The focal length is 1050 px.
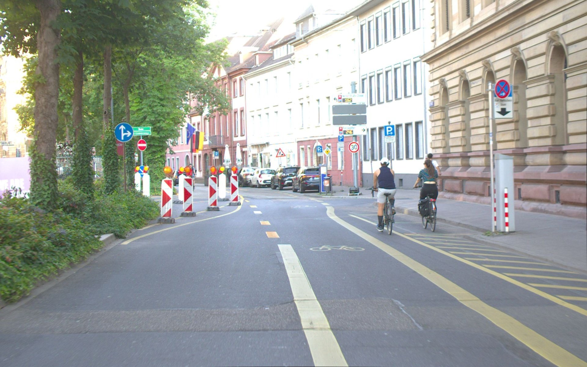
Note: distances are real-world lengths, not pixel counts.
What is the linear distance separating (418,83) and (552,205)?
105 feet

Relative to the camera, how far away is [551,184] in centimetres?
2728

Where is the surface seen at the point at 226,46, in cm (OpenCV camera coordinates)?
(-348, -711, 5636)

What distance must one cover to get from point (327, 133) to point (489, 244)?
193 ft

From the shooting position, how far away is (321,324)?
9.86 m

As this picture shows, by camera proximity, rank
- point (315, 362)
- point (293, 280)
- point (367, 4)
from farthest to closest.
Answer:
1. point (367, 4)
2. point (293, 280)
3. point (315, 362)

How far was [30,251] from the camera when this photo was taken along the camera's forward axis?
13.0 metres

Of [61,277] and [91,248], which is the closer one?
[61,277]

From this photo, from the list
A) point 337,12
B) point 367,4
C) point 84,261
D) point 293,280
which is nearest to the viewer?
point 293,280

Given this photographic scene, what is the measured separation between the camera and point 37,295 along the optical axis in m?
12.0

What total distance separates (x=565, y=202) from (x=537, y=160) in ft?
8.26

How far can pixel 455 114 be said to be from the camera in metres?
40.5

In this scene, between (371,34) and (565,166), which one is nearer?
(565,166)

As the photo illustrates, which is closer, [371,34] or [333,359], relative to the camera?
[333,359]

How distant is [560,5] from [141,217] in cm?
1174

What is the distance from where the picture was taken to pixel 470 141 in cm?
3721

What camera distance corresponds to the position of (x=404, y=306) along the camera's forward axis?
36.7 ft

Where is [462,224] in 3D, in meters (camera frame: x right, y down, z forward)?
(4.41, 1.15, 27.07)

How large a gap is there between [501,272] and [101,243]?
6975mm

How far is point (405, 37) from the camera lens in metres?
60.4

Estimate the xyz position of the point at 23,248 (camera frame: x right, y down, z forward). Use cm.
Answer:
(-338, 86, 1319)

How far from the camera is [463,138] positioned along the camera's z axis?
1513 inches

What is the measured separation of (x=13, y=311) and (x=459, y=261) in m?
7.83
